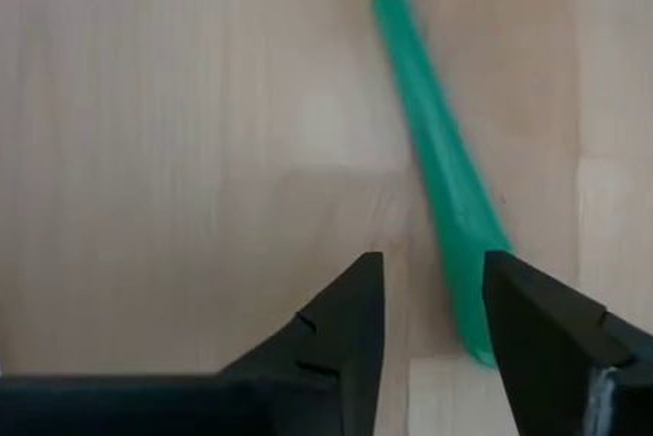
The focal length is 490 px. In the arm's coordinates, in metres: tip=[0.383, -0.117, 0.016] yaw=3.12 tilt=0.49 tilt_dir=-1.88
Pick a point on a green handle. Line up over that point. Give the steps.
Green handle: pixel (471, 234)
Going straight down, the gripper lands at: (410, 275)
Error right in the picture ≈ 0.015 m
Error up in the picture ≈ 0.011 m
Picture right, in the arm's axes = (cos(yaw), sin(yaw)) = (cos(3.12), sin(3.12)) = (-1.000, 0.022)
Picture up, in the arm's axes = (-sin(yaw), cos(yaw)) = (-0.022, -1.000)
Move = error right × picture right + error up × picture up = 0.015 × (-1.000, 0.022) + 0.011 × (-0.022, -1.000) = (-0.015, -0.011) m
Goal = tip + move = (0.383, -0.117) + (-0.015, -0.011) = (0.368, -0.128) m
Length of the move = √((-0.015)² + (-0.011)²) = 0.019 m
Lined up to begin with (within 0.02 m)? 0.019 < 0.02, so yes
